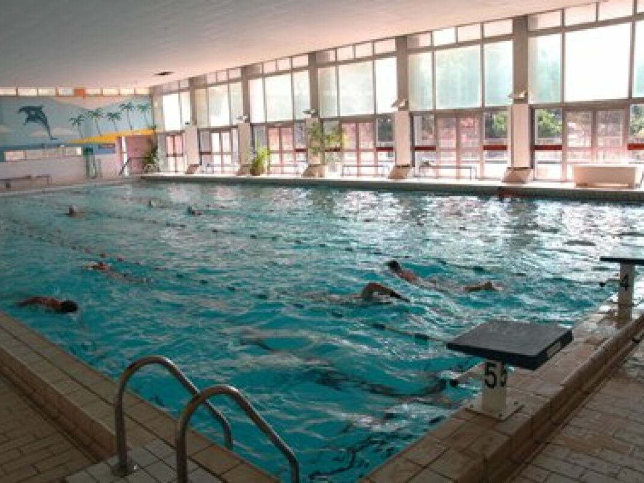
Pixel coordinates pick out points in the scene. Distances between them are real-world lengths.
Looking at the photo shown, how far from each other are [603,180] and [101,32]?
11526 millimetres

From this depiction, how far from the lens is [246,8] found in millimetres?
11807

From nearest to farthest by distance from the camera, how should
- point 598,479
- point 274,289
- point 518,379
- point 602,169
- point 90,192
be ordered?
point 598,479 → point 518,379 → point 274,289 → point 602,169 → point 90,192

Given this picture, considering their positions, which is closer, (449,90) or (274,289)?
(274,289)

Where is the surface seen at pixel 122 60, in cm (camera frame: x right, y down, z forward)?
(-575, -522, 1764)

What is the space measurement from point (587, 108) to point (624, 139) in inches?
45.7

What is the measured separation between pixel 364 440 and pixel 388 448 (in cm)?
19

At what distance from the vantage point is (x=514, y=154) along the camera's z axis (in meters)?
16.1

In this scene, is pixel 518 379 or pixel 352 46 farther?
pixel 352 46

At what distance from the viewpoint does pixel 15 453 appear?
351cm

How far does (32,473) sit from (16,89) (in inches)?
1013

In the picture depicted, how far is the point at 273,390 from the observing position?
5.06 metres

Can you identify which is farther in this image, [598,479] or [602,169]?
[602,169]

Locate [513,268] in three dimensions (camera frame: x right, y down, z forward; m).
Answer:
(2.54, 0.37, 8.28)

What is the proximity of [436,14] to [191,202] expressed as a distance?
815cm

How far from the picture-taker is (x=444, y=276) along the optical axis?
8061 mm

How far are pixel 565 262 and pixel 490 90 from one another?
31.9 feet

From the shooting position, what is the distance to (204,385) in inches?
206

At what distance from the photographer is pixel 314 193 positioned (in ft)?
58.8

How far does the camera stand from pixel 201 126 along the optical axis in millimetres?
27170

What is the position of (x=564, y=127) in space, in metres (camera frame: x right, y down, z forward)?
(6.12, -2.87, 15.72)

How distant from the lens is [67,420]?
153 inches

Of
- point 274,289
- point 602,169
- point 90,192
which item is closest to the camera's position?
point 274,289
